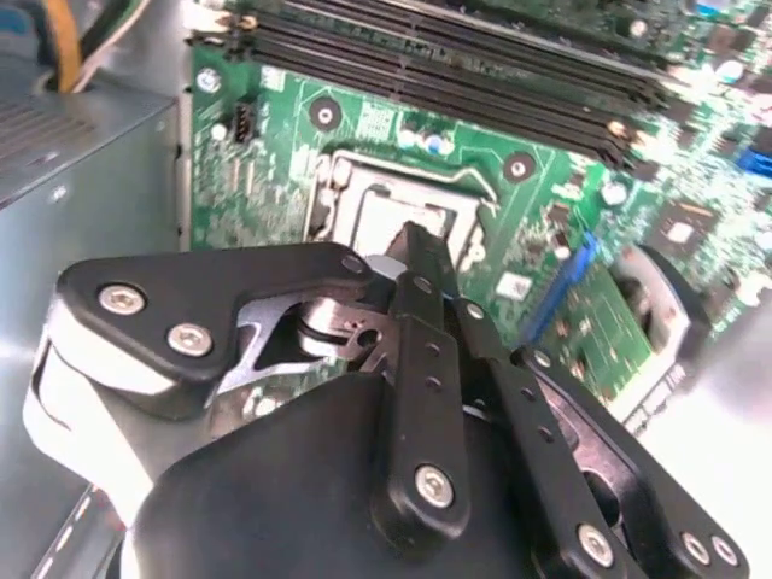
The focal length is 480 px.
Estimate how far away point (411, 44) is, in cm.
15.8
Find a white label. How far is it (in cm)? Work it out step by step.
Position in the image: (513, 286)
Endpoints: (499, 281), (528, 291)
Size in pixels = √((528 - 499)² + (291 - 281)²) = 31 px
Physical size ≈ 1.4 cm
Depth = focal length · physical size / size in pixels = 480 · 1.4 / 31 = 21.7 cm
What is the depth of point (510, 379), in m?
0.099
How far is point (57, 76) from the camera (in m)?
0.160
